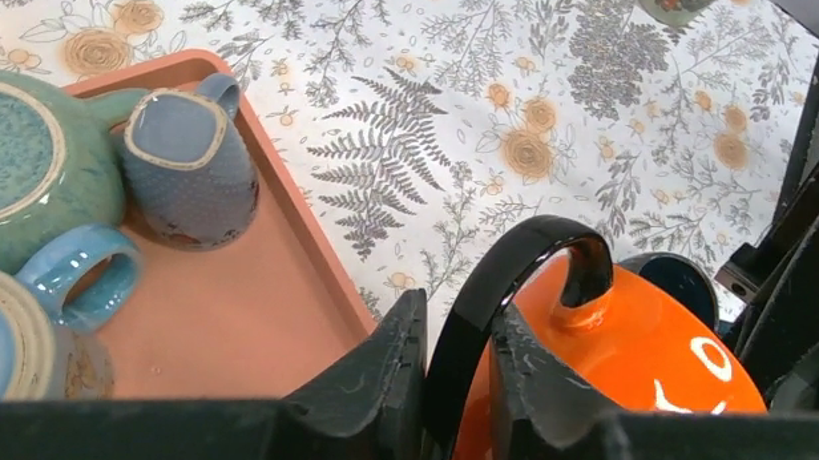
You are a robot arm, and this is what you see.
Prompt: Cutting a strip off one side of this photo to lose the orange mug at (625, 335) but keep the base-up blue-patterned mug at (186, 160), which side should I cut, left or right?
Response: Right.

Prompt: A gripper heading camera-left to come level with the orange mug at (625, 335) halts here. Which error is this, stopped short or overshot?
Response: Overshot.

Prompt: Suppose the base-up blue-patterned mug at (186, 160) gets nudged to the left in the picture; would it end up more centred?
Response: No.

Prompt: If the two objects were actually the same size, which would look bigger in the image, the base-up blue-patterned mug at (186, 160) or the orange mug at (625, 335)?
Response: The orange mug.

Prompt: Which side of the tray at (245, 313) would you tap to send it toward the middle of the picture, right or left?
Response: Left.

